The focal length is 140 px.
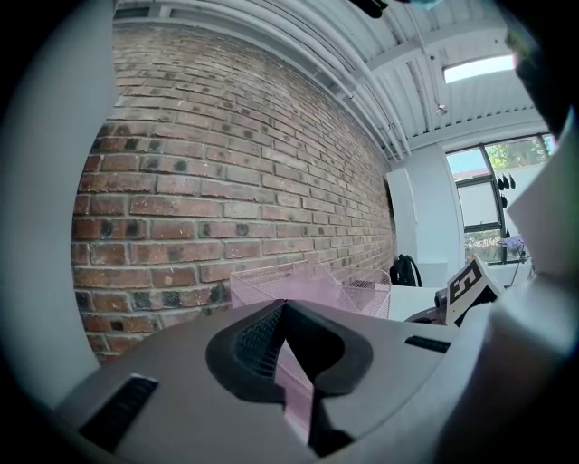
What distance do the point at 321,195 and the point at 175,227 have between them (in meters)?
0.59

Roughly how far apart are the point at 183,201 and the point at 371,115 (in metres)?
2.07

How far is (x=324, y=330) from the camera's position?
2.48 inches

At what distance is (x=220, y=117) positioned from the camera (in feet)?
1.20

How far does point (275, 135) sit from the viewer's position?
1.665ft

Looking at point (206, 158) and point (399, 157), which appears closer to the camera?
point (206, 158)

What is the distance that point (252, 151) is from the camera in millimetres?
437

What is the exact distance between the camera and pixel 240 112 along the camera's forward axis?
16.27 inches

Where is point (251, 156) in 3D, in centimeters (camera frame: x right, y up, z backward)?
(-12.6, 26.3, -43.4)

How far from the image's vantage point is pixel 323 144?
72.3 cm

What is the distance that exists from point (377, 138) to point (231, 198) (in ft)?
7.92

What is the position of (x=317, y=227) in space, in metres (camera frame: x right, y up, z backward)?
(0.129, 0.017, -0.600)

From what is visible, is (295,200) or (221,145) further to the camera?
(295,200)

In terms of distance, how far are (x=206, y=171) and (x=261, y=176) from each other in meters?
0.18

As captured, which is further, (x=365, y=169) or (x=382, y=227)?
(x=382, y=227)

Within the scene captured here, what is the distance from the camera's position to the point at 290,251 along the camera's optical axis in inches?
19.59

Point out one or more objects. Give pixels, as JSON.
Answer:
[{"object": "organizer", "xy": [308, 284]}]

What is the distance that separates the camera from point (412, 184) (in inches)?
74.15
